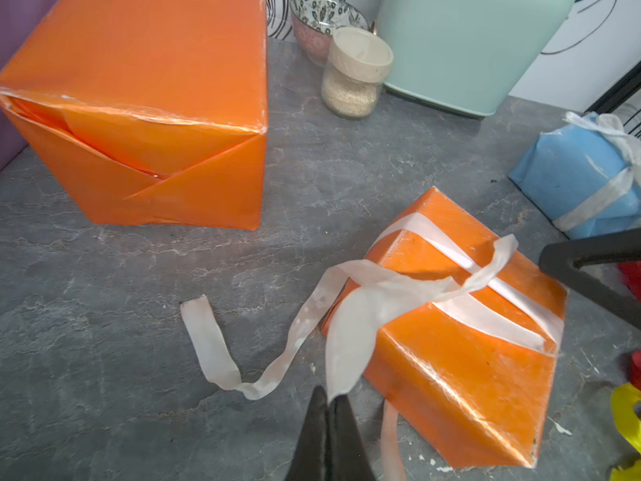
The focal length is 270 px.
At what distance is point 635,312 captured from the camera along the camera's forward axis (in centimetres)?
13.1

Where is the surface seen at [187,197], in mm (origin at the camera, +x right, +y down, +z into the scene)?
(-101, -31, 207)

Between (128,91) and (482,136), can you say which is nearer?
(128,91)

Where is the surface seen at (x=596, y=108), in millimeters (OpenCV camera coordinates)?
(620, -278, 589)

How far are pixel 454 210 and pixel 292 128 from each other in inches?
8.68

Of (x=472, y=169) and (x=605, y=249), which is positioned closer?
(x=605, y=249)

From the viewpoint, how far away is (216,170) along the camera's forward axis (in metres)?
0.189

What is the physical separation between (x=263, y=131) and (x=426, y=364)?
0.542 ft

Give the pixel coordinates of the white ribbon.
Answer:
(344,345)

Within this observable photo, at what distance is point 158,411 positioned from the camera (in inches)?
7.06

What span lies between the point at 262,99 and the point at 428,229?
147 millimetres

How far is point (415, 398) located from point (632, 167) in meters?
0.392

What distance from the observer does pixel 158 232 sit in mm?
239

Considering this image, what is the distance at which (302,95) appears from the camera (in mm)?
378

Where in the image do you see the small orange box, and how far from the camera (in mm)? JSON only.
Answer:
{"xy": [466, 374], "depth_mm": 154}

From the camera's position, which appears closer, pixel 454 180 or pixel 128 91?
pixel 128 91

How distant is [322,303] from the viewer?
23.8cm

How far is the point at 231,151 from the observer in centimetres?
17.8

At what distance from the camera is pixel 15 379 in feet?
0.566
